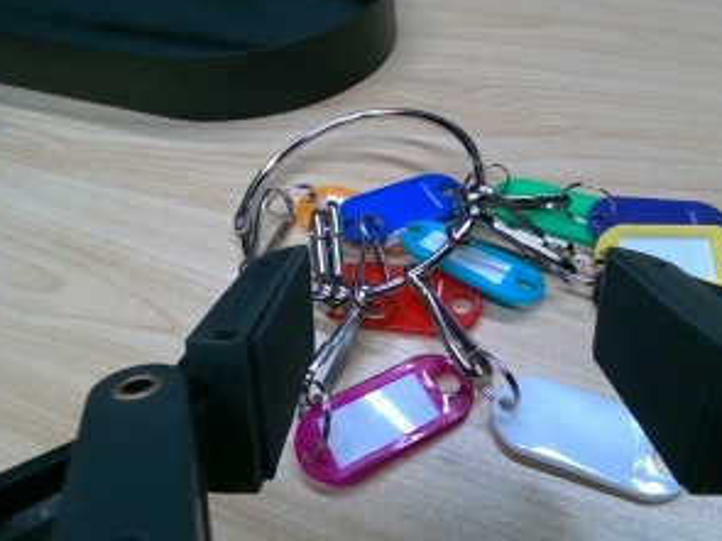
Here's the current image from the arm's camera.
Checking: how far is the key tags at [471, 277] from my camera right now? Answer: Roughly 15.5 cm from the viewpoint.
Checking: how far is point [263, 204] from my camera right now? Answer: Roughly 18.7 cm from the viewpoint.
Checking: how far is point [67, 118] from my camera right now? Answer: Roughly 25.3 cm from the viewpoint.
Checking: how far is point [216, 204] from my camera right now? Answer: Roughly 20.2 cm from the viewpoint.
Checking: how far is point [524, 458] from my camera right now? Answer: Roughly 12.6 cm from the viewpoint.
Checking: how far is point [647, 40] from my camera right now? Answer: Roughly 25.5 cm from the viewpoint.
